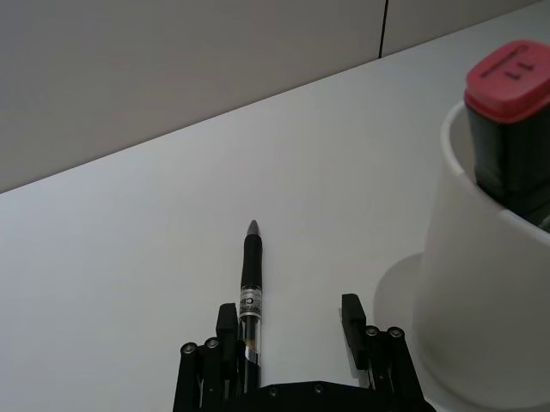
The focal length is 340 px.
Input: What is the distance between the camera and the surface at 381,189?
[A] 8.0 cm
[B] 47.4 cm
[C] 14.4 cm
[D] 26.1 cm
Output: D
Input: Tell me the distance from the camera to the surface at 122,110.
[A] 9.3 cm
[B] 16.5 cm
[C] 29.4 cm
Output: C
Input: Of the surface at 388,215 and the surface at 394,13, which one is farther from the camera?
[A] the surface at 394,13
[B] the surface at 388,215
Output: A
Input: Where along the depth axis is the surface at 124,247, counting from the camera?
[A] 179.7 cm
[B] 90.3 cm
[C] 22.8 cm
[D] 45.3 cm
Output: C
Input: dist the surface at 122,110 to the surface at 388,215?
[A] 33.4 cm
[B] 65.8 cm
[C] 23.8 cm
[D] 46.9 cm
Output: C
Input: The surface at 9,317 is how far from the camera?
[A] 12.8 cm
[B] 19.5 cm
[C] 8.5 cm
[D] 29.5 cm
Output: B
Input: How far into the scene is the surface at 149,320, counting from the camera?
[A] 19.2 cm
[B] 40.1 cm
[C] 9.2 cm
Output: A
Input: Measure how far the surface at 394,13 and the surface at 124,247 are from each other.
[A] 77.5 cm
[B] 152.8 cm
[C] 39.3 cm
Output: C
